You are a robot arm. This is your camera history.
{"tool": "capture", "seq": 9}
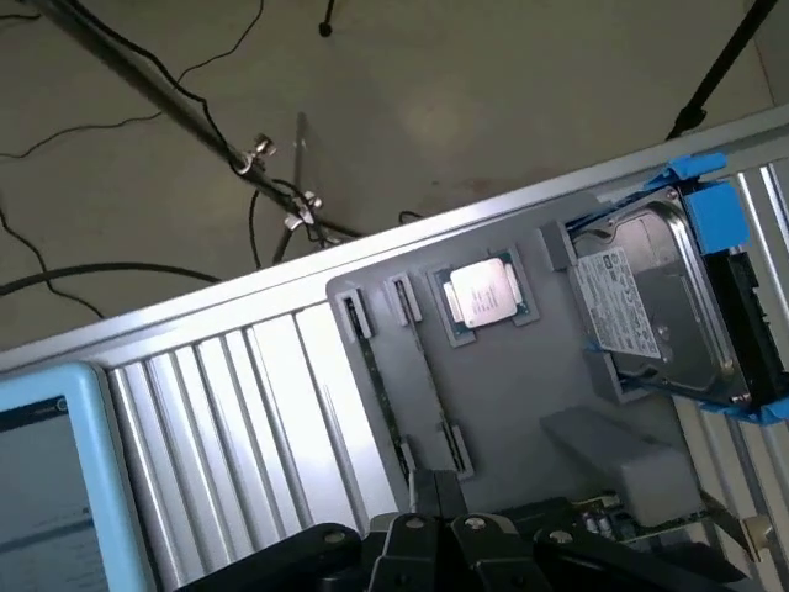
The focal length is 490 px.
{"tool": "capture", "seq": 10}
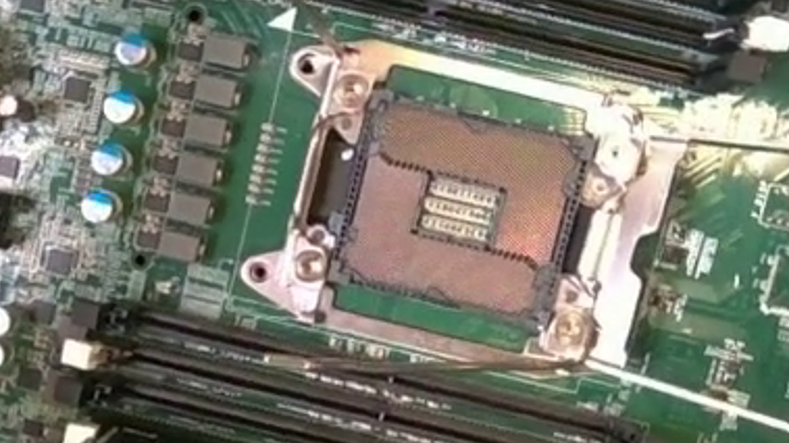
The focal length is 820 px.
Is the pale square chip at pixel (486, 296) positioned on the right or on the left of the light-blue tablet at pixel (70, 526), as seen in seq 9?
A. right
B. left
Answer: A
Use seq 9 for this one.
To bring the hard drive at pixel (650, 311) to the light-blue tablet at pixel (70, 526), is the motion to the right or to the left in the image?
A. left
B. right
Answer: A
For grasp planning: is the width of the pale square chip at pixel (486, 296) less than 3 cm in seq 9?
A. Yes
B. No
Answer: B
